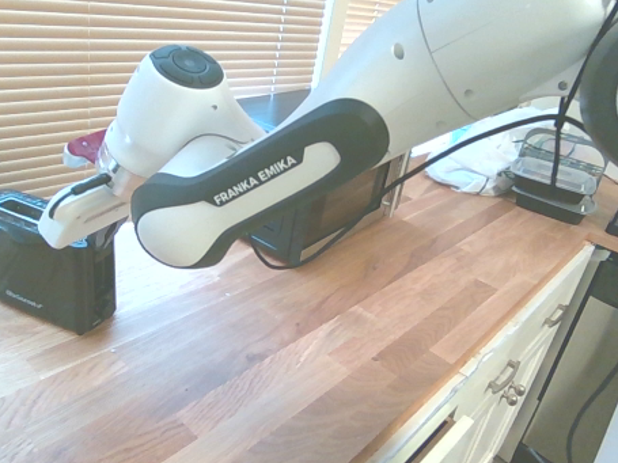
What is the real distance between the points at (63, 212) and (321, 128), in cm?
32.2
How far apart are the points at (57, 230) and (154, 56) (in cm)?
21.9
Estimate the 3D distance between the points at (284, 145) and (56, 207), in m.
0.283
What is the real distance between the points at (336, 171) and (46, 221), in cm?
35.1
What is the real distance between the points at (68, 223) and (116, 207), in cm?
7.1
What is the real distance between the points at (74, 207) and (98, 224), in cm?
7.0
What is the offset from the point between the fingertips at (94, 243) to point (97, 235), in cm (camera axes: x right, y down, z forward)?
1.9, -1.3, -4.3
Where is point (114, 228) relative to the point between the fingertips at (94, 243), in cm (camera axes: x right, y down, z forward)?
3.8, -2.2, -3.1
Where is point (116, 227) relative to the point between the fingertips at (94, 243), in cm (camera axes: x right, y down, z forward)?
4.0, -2.3, -3.2
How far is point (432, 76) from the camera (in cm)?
37.4
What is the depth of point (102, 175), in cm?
58.5
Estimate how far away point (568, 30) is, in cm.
33.3
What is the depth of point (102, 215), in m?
0.622
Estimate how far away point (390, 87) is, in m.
0.384
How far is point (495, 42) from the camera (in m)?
0.347
